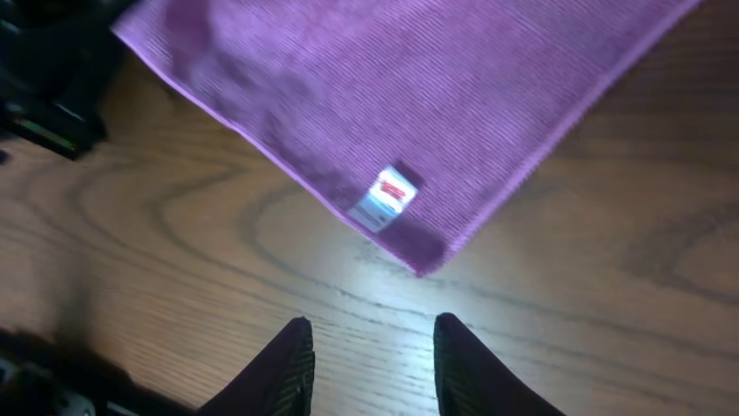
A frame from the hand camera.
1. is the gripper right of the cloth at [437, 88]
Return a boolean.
false
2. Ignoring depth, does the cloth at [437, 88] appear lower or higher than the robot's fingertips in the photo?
higher
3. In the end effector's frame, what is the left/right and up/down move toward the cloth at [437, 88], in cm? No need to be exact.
4 centimeters right, then 5 centimeters up
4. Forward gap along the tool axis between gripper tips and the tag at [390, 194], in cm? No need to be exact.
approx. 12 centimeters
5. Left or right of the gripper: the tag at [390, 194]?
right
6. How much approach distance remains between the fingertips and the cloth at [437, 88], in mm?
approx. 130 millimeters
